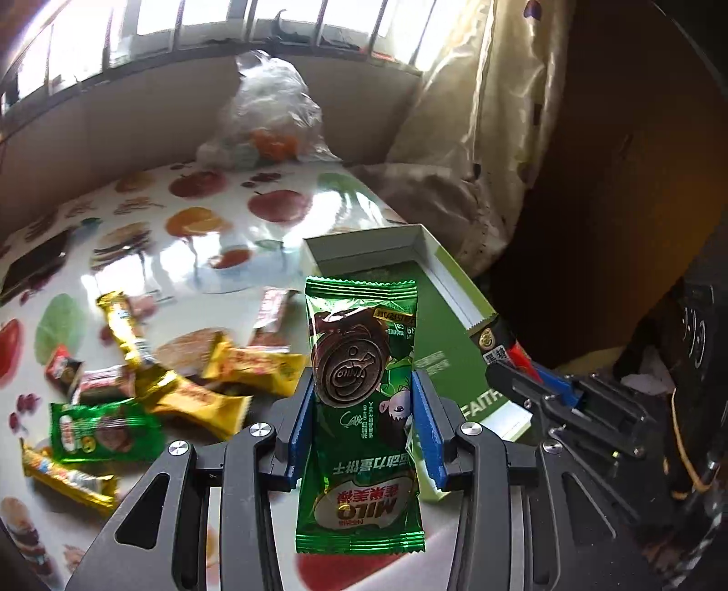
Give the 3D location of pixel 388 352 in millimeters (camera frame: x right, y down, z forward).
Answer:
(11, 19, 114)

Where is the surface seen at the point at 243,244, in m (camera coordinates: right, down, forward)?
(-0.131, -0.067, 0.285)

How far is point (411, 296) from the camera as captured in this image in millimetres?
130

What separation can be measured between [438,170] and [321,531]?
0.661 meters

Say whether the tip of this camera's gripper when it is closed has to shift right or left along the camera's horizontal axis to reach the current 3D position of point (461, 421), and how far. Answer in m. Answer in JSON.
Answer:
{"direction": "right", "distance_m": 0.033}

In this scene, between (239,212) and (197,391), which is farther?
(239,212)

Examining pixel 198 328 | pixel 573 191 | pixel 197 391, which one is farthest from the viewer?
pixel 573 191

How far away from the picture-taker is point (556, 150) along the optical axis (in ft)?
1.557

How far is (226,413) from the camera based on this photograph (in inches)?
6.35

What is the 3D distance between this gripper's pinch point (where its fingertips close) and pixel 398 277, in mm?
187

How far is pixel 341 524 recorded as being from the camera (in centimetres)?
8.5

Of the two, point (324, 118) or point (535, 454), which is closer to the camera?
point (535, 454)

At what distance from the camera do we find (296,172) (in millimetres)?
412

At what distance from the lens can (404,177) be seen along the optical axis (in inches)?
23.06

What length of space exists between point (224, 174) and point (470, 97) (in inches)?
23.47

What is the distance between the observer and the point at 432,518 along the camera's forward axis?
0.159 metres

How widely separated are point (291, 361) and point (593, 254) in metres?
0.835

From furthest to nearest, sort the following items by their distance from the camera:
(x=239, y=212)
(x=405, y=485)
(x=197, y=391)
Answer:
(x=239, y=212) > (x=197, y=391) > (x=405, y=485)

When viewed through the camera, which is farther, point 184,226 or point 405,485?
point 184,226

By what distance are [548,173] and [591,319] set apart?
46.6cm

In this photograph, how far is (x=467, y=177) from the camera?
589 millimetres

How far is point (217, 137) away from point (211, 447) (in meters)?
0.459

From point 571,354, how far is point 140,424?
1048 mm

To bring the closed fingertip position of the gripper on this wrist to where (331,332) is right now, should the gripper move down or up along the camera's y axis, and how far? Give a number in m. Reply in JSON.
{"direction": "up", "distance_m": 0.024}

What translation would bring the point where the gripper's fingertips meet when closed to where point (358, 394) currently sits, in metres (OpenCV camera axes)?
(-0.001, -0.001, -0.027)

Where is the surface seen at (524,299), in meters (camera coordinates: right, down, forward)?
(0.554, -0.020, 0.843)

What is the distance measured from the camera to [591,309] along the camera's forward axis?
2.143 ft
